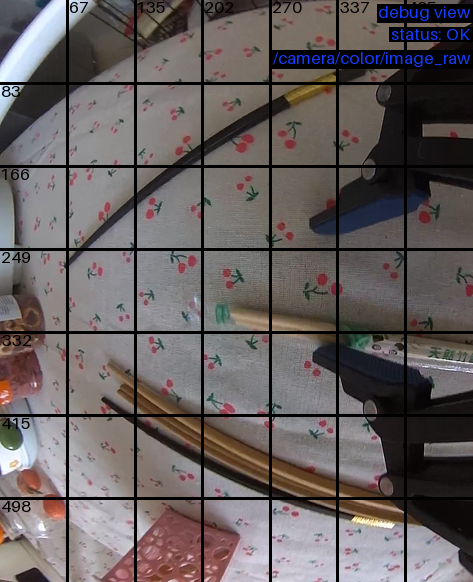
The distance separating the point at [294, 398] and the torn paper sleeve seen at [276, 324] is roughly 0.040 m.
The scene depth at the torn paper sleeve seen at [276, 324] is 0.131 m.
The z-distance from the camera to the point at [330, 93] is 0.114 m.
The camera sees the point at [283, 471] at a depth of 0.127 m.
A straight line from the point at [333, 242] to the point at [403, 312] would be 0.048 m long.
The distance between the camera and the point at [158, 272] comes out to 0.154 m.
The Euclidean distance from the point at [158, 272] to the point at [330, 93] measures 0.145 m.
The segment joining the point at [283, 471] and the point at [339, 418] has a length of 0.047 m.
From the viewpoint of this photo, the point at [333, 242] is 0.121 m away.
